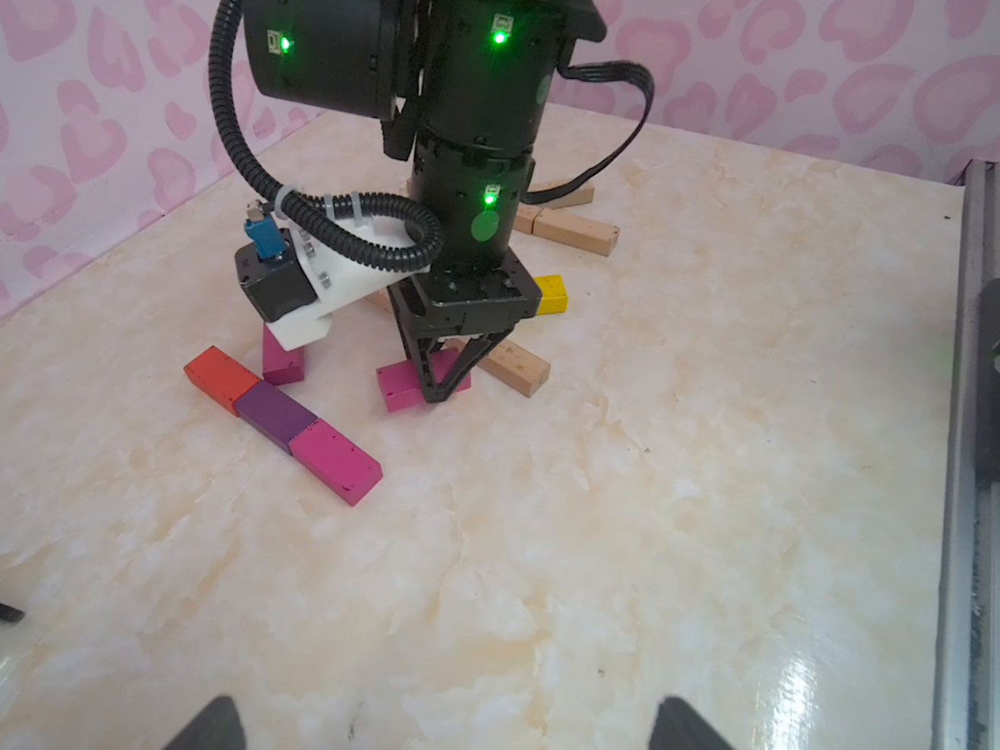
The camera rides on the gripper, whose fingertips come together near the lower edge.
<question>distance from fingertips to the orange block at pixel (x=216, y=371)?</question>
<answer>The fingertips are 0.353 metres from the orange block at pixel (x=216, y=371).</answer>
<question>How far ahead, along the approach direction, is the magenta block at pixel (x=322, y=450) from the gripper fingers?</question>
<answer>About 0.235 metres, forward only.</answer>
<question>Suppose you drive the end effector forward by 0.4 metres. Would you still come up short of the purple block at pixel (x=272, y=412)? Yes or no?</question>
<answer>no</answer>
<question>Could you work out how far sideways the hand has to go to line up with the magenta block at pixel (x=322, y=450)?</question>
<answer>Probably 0.082 metres to the left.</answer>
<question>Does the end effector need a leftward or rightward shift to align with the purple block at pixel (x=272, y=412)?</question>
<answer>Left, as far as I can tell.</answer>
